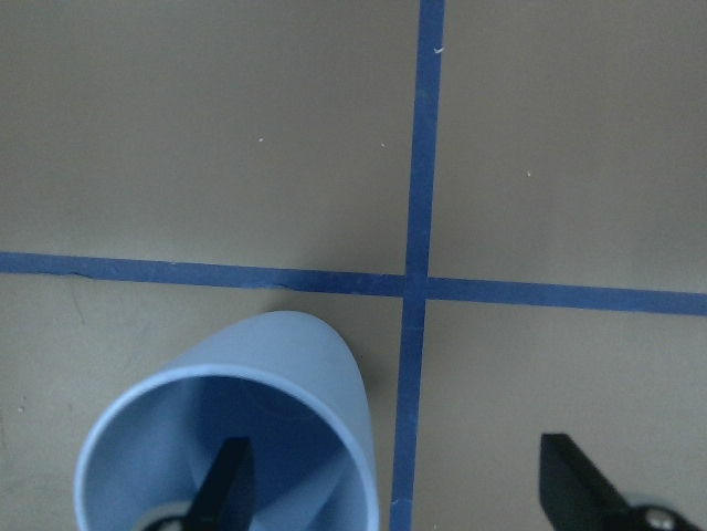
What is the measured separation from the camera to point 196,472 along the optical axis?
174 mm

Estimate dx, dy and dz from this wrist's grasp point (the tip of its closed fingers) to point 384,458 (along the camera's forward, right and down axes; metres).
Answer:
(0.074, 0.002, 0.030)

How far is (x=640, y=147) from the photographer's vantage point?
20.7 centimetres

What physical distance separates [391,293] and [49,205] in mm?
154

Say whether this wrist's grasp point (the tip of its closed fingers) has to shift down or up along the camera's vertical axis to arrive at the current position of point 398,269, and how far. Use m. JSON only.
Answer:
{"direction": "up", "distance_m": 0.056}

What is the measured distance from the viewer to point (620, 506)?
4.33 inches

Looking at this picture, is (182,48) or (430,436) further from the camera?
(430,436)

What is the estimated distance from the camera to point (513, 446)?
0.230 metres

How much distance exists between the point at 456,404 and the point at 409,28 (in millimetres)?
159

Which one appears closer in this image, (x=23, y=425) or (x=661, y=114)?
(x=661, y=114)

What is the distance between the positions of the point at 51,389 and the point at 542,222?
0.232 meters

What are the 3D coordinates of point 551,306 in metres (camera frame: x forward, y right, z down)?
(0.219, 0.084, 0.018)

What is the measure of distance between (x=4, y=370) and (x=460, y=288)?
0.211 meters

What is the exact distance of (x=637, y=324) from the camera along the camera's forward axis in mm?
218

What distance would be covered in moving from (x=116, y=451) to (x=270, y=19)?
0.548 ft

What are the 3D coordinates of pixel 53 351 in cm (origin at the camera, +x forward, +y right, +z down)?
(23.4, -13.8, 3.9)

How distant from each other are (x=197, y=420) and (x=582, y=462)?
130mm

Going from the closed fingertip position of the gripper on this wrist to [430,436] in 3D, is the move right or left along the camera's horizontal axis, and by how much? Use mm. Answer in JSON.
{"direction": "right", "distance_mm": 22}

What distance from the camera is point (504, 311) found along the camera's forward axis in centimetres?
22.0

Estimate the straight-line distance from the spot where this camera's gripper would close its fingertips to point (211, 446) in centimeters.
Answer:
7.2

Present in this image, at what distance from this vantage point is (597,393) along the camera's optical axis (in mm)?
224

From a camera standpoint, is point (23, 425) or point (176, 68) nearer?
point (176, 68)

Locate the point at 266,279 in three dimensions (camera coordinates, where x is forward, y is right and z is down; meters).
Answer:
(0.223, -0.039, 0.006)

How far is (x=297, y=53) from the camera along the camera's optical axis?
0.208 meters

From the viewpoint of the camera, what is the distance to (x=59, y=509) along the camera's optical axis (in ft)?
0.809
